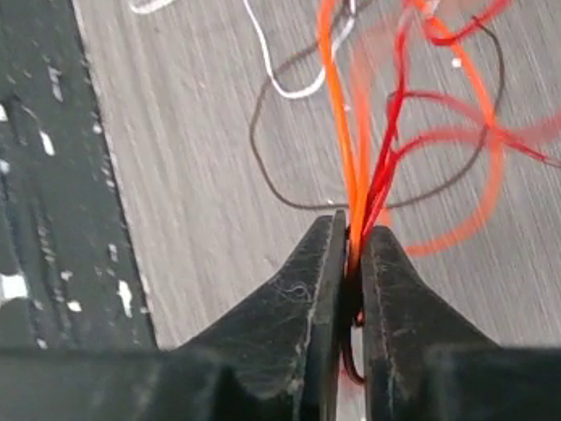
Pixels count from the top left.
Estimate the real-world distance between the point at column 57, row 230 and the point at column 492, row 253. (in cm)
Straight line: 23 centimetres.
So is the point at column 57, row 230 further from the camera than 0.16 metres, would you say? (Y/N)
Y
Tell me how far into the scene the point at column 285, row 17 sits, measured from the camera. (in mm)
370 millimetres or so.
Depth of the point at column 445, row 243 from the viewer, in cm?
It's about 35 centimetres away.
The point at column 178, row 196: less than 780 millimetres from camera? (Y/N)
Y
